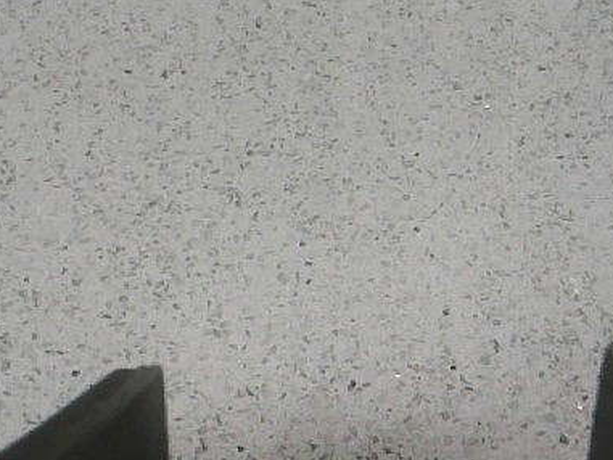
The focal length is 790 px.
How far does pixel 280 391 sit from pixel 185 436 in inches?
1.23

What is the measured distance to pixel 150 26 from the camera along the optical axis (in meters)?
0.324

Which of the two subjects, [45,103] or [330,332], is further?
[45,103]

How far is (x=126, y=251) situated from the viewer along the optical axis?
27.5cm

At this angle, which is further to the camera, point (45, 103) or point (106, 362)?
point (45, 103)

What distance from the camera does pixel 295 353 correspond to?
25.7cm

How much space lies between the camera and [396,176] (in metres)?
0.290

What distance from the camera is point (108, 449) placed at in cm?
9.7

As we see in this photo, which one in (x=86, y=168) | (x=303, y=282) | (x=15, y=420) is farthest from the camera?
(x=86, y=168)

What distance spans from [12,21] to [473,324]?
0.215 m

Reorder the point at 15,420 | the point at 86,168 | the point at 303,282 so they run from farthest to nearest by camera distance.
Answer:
the point at 86,168 > the point at 303,282 > the point at 15,420

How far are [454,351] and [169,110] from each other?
5.50 inches

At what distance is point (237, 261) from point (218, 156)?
0.144 ft

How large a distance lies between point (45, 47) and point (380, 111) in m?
0.132

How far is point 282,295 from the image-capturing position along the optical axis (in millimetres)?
267

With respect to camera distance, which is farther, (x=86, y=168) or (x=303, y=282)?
(x=86, y=168)

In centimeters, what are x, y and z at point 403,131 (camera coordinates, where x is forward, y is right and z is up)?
(30.0, 3.7, 3.8)

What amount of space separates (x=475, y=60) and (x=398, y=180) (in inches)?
2.67

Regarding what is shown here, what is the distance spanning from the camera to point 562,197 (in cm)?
28.5

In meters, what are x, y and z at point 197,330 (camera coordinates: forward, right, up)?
(0.261, -0.035, -0.033)

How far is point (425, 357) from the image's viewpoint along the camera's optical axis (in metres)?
0.256

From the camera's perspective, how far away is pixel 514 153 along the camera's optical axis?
295 millimetres

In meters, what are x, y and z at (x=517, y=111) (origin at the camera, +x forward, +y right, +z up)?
(0.304, 0.083, 0.047)
